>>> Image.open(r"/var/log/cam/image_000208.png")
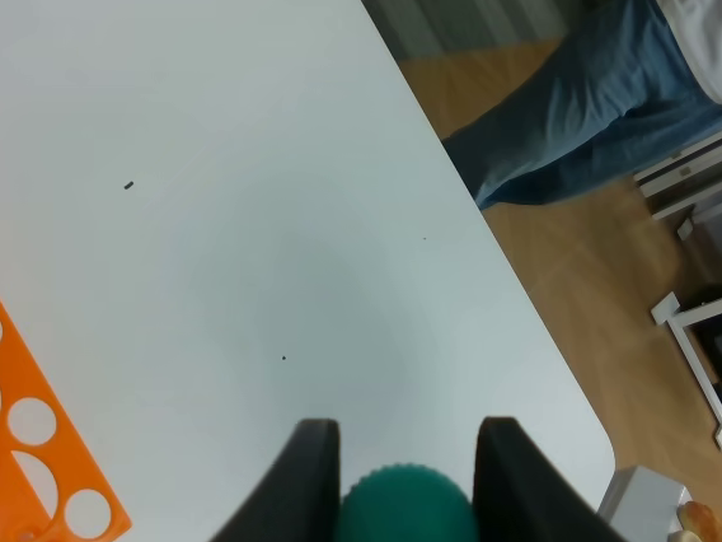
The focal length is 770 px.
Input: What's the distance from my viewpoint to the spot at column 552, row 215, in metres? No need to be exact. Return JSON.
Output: {"estimate_m": 2.6}
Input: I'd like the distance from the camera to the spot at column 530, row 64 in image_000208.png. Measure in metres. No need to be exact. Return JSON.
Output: {"estimate_m": 2.6}
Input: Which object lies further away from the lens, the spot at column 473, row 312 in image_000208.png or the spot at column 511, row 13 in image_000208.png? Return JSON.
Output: {"estimate": "spot at column 511, row 13 in image_000208.png"}
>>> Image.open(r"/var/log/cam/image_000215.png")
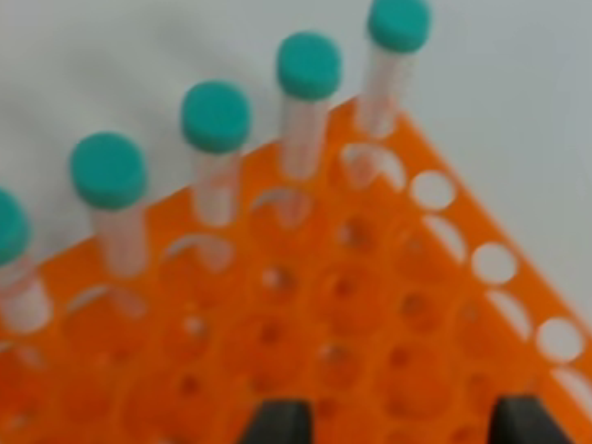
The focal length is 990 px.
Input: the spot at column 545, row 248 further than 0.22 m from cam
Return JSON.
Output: {"estimate": true}
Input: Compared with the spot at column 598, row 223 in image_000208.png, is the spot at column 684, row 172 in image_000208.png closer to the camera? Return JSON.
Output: {"estimate": false}
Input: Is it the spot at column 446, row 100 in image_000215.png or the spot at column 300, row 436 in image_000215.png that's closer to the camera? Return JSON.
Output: {"estimate": "spot at column 300, row 436 in image_000215.png"}
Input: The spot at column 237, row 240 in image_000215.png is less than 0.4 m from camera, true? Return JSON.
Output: {"estimate": true}
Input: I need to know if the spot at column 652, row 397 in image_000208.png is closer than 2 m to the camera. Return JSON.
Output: {"estimate": false}
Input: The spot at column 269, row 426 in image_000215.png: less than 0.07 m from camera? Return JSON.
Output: {"estimate": false}
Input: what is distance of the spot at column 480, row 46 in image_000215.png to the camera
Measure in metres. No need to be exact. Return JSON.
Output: {"estimate_m": 0.5}
